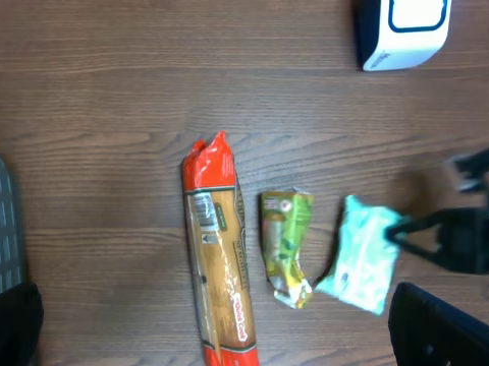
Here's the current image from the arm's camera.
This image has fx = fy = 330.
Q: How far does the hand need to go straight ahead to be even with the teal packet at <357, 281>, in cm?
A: Approx. 24.7 cm.
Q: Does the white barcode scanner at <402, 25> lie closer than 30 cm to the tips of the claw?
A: Nope
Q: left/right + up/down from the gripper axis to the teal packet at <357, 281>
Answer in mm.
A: The in-plane displacement from the gripper axis to the teal packet at <357, 281> amounts to 182 mm right and 219 mm down.
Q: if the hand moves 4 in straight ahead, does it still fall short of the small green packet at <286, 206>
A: Yep
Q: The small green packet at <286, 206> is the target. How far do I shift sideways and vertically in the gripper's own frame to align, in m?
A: It's 0.085 m right and 0.117 m down in the gripper's frame.
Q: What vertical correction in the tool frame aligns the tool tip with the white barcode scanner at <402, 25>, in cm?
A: Go 7.0 cm up.
